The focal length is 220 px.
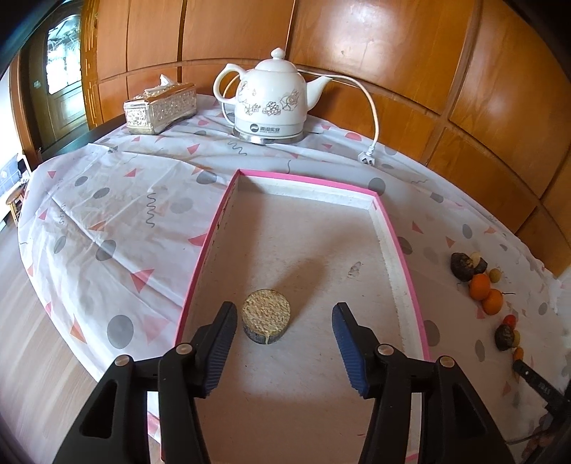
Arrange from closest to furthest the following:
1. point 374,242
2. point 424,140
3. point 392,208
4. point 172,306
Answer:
point 172,306
point 374,242
point 392,208
point 424,140

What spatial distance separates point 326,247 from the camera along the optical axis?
22.6 cm

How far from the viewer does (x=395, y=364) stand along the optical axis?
0.210ft

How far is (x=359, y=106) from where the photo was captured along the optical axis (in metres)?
0.39

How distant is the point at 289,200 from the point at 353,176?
12.2cm

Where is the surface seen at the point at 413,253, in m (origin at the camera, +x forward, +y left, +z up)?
(0.248, -0.167, -0.007)

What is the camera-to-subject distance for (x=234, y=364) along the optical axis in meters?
0.14

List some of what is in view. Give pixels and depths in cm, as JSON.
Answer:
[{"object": "tissue box", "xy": [161, 107], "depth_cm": 35.9}, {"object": "white kettle", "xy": [271, 96], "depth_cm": 31.4}, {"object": "tray floor", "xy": [303, 250], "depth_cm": 21.9}]

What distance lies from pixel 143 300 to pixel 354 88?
1.723ft

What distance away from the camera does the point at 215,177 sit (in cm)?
28.6

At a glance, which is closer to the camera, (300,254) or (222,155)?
(300,254)

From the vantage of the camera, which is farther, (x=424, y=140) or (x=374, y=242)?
(x=424, y=140)

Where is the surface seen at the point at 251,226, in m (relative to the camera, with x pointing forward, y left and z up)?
(0.231, 0.034, 0.023)

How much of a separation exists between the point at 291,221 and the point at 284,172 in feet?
0.33

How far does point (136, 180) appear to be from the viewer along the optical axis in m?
0.27

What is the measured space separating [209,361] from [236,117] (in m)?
0.43

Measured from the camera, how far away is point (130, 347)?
5.19 inches

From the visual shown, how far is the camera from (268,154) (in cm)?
33.4
